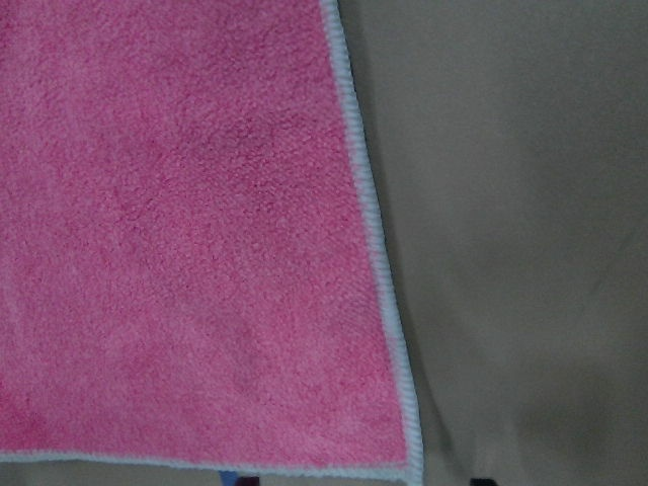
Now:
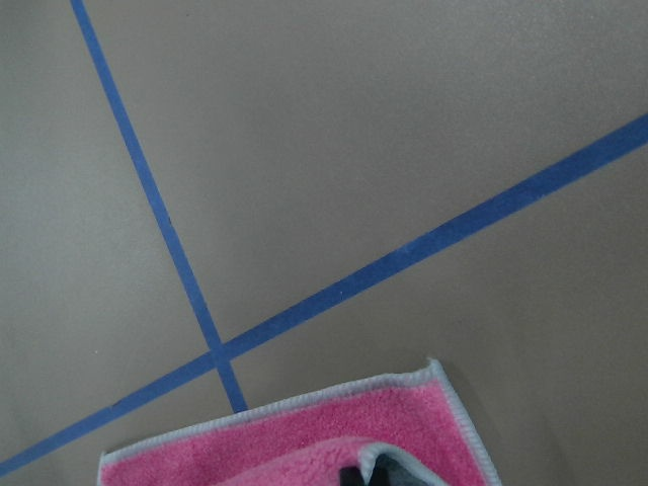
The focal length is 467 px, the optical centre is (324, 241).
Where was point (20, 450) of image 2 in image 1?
out of view
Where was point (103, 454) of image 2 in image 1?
out of view
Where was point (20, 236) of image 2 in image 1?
out of view
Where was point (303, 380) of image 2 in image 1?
out of view
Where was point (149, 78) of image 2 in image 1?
out of view
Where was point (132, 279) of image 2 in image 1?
out of view
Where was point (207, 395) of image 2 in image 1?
out of view
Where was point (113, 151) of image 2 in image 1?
out of view
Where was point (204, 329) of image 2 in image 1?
out of view
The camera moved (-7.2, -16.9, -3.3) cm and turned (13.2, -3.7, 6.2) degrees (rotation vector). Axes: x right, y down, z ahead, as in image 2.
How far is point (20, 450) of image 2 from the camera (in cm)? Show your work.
Match in image 1: out of view, so can't triangulate
Depth by eye ≈ 34.9 cm
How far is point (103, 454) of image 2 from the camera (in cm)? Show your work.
Match in image 1: out of view, so can't triangulate
Depth by eye ≈ 30.7 cm
